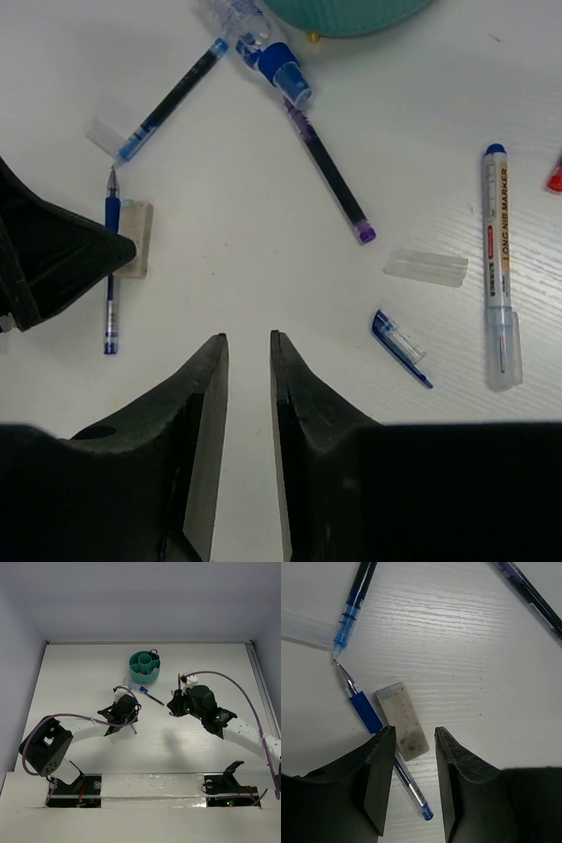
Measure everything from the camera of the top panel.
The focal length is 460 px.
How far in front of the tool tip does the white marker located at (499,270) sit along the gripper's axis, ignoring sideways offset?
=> Depth-wise, along the approach, the white marker located at (499,270) lies in front of the fingers by 81 mm.
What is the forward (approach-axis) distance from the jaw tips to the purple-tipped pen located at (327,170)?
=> The gripper's remaining advance to be level with the purple-tipped pen located at (327,170) is 157 mm.
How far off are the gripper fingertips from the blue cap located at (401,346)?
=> Distance from the fingertips to the blue cap located at (401,346): 139 mm.
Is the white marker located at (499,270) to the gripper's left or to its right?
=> To center on the white marker located at (499,270), the arm must translate right.
